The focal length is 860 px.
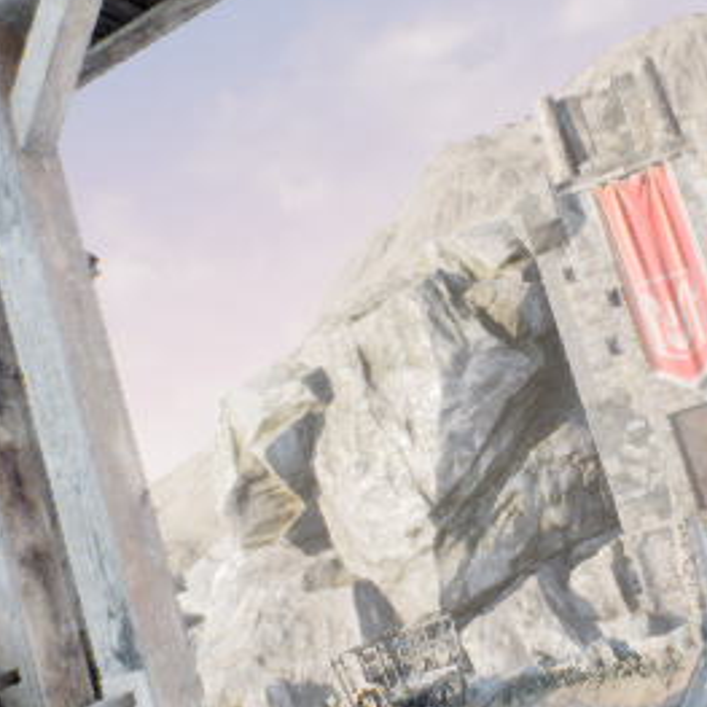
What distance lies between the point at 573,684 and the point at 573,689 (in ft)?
1.14

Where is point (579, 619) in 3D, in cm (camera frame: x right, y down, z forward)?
(908, 1059, 3284)

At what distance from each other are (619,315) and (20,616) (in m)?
32.4

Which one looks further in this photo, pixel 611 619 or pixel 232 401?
pixel 232 401

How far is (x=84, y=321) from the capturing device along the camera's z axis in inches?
151

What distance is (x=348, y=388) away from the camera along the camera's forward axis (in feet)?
132

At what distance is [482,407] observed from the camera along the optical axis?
3574 centimetres

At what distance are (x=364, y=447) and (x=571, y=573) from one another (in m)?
10.5

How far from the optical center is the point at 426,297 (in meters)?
38.1

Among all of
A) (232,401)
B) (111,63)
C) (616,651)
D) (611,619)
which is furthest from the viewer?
(232,401)

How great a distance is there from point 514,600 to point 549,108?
886 inches

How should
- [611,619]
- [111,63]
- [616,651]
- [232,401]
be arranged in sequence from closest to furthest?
[111,63]
[616,651]
[611,619]
[232,401]

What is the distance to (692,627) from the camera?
1491 cm

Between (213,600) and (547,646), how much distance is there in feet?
57.9

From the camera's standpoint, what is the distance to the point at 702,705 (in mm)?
11663

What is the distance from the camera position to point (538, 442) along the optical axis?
35851 mm

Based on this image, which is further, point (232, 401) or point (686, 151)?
point (232, 401)

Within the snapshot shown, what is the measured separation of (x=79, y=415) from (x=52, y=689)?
120 centimetres

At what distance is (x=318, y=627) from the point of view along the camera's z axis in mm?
37370

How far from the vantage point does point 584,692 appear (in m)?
14.4

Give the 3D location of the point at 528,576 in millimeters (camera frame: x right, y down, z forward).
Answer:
(7386, 9283, 34608)

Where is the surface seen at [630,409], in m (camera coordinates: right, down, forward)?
(11.21, 2.30, 33.24)
